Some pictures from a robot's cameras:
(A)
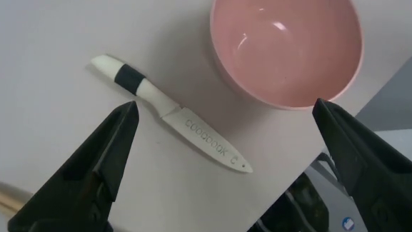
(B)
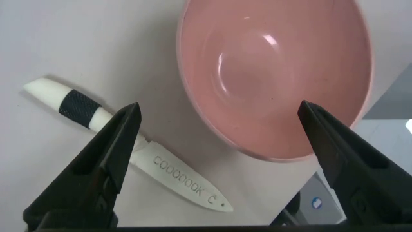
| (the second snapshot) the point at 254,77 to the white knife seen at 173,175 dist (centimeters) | 12 |
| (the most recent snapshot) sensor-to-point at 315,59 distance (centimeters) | 20 |
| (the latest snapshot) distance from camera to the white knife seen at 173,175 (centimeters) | 19 |
